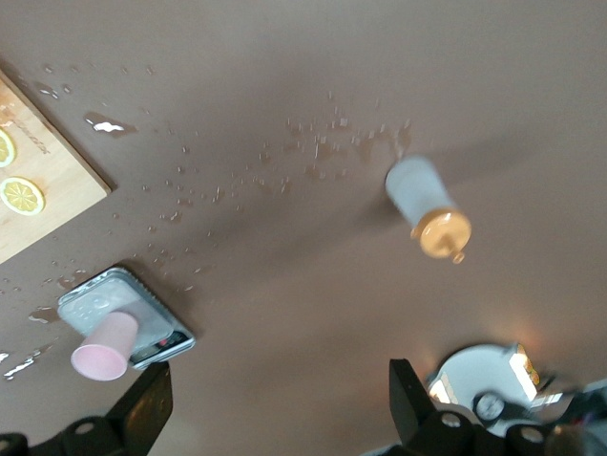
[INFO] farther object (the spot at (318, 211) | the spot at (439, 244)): The spot at (318, 211)
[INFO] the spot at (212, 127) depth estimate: 495 mm
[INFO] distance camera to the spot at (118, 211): 559 mm
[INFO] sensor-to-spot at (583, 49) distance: 445 mm
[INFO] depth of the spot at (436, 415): 108 mm
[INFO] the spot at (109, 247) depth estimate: 591 mm
